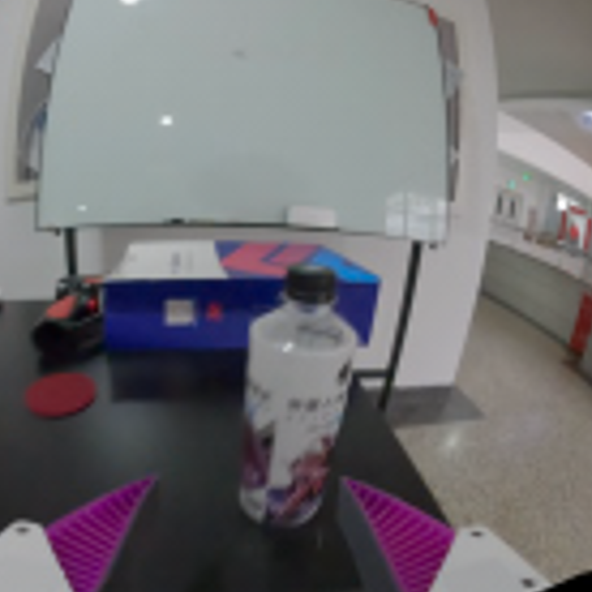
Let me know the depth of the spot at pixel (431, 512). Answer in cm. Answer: That's 27.1 centimeters.
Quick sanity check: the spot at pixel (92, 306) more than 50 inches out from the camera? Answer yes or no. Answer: No
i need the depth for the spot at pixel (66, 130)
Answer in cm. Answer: It's 82.2 centimeters away.
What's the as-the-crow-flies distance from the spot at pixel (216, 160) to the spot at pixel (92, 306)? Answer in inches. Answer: 22.1 inches or so.
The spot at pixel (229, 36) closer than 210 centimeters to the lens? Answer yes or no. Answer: Yes
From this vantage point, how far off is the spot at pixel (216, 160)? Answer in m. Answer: 0.943 meters.
